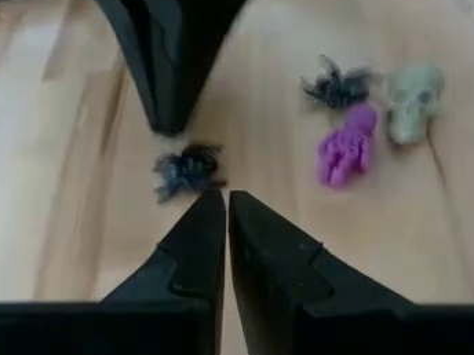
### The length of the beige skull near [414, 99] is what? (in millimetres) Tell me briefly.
The span of the beige skull near [414, 99] along its longest direction is 29 millimetres.

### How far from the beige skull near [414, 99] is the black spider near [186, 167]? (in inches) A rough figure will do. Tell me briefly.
The distance from the black spider near [186, 167] to the beige skull near [414, 99] is 3 inches.

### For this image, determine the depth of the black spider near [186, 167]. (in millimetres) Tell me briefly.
Seen from the camera, the black spider near [186, 167] lies at a depth of 182 millimetres.

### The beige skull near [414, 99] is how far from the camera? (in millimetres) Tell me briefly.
Along the camera's viewing axis, the beige skull near [414, 99] is 160 millimetres out.

